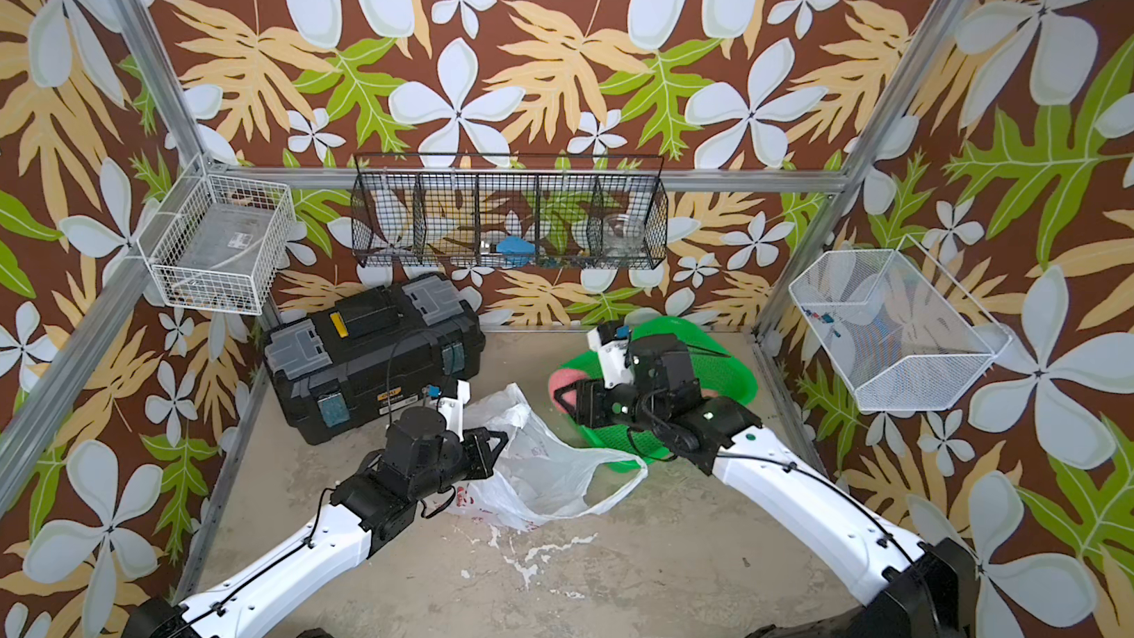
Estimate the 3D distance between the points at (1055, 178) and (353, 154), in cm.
98.4
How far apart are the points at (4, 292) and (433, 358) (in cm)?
60.9
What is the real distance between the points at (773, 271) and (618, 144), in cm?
49.5
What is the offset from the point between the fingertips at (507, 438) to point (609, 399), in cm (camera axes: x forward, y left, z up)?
-8.4, -13.7, 6.3
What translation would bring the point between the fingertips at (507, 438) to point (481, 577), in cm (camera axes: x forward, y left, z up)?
8.8, 4.3, -24.7
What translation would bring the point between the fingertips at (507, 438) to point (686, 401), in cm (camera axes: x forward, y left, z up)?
-16.8, -21.0, 6.3
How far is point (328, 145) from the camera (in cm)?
91.9
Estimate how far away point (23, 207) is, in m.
0.586
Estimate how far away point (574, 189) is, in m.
0.950
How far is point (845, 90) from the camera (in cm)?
85.1
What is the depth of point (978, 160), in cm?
70.9
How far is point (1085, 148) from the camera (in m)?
0.571
